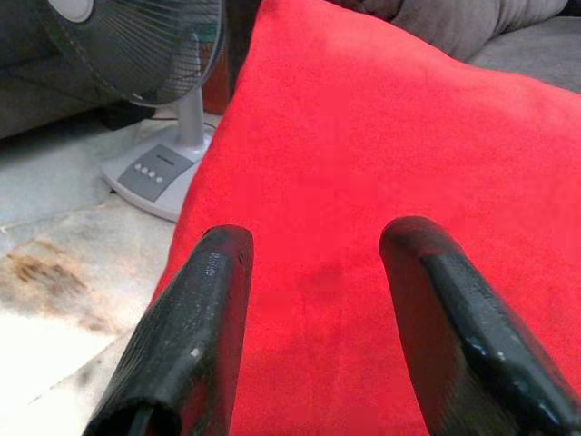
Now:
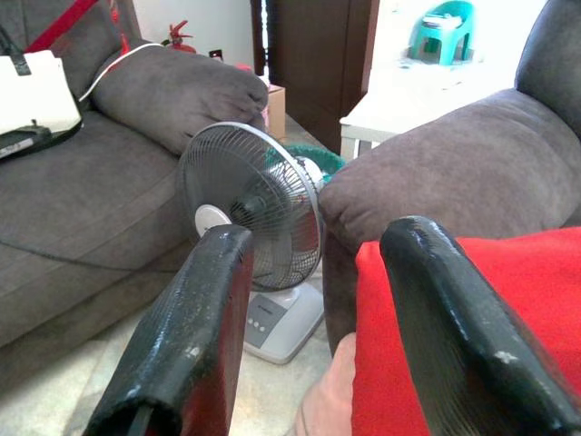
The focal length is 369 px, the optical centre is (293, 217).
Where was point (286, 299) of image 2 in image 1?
[194, 151]
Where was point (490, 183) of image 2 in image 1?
out of view
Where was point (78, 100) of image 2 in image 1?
out of view
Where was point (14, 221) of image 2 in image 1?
out of view
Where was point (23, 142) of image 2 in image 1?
out of view
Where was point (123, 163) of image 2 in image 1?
out of view
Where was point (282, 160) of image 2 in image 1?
out of view
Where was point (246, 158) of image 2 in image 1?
out of view
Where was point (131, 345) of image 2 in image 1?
on the gripper
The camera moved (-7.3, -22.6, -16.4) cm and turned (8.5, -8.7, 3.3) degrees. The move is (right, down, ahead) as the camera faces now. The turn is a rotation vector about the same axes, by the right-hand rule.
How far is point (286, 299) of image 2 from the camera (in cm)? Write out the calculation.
Match in image 1: (194, 151)
Lens distortion: small
Without the rotation = (194, 151) rotated by (-8.5, 8.7, -3.3) degrees = (251, 212)
Parallax in y = 212 − 299 = -87 px
Pixels from centre = 212 − 217 = -5 px
Depth = (focal length × move down − pixels from centre × move ahead) ÷ parallax = (369 × (-22.6) − (-5) × (-16.4)) ÷ (-87) = (-8339.4 − 82) ÷ (-87) = -8421.4 ÷ (-87) = 96.8 cm
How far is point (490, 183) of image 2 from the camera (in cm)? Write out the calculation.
Match in image 1: out of view, so can't triangulate
Depth by eye ≈ 51.9 cm
